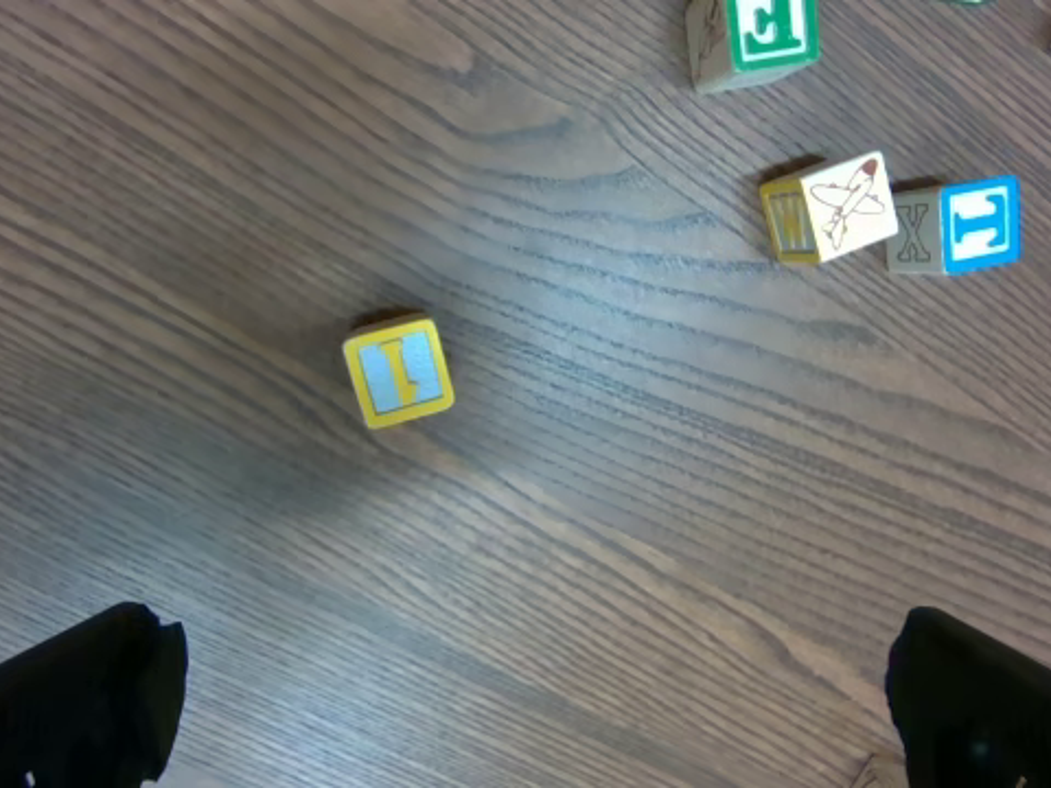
With the gripper opened to 7 cm, will the yellow-faced cube at (393,353) fit between the fingers? Return a boolean.

True

What's the camera depth reading for the yellow-faced cube at (393,353) in cm? A rough figure will do. Digits only.

22

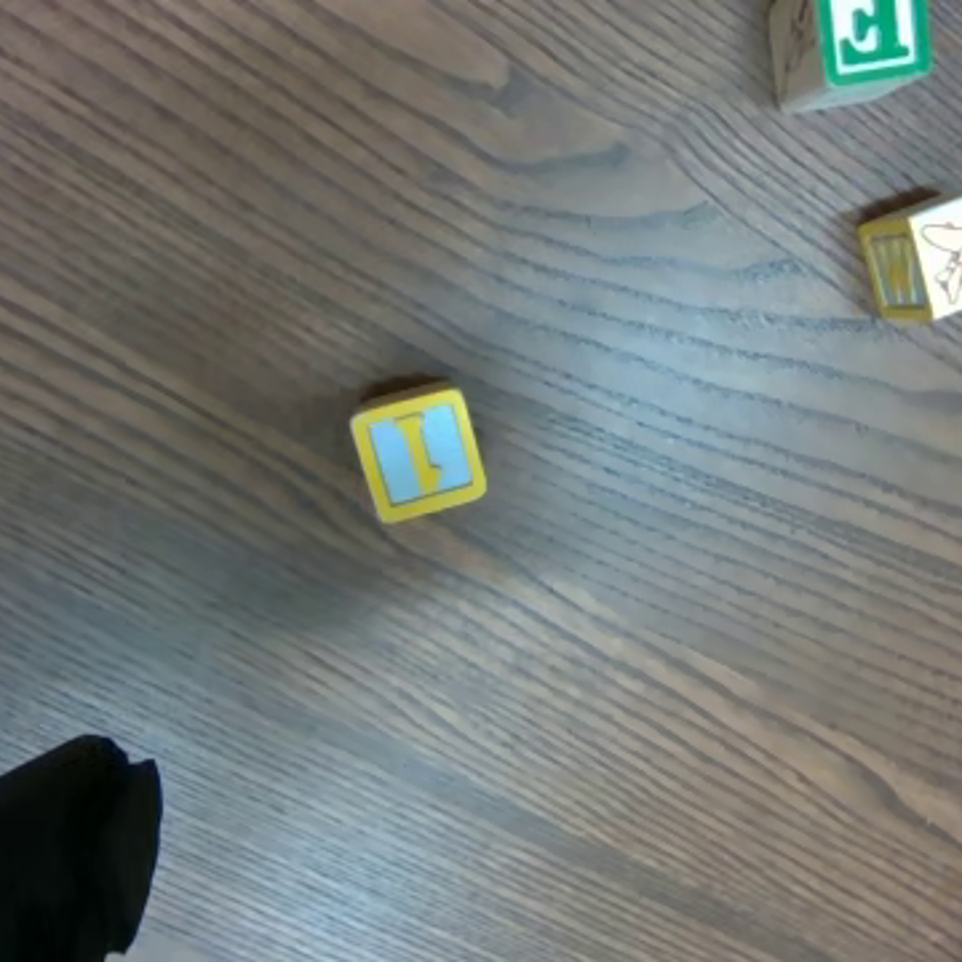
What's the camera depth reading for the yellow-faced cube at (412,436) in cm? A rough figure will do. Digits only.

22

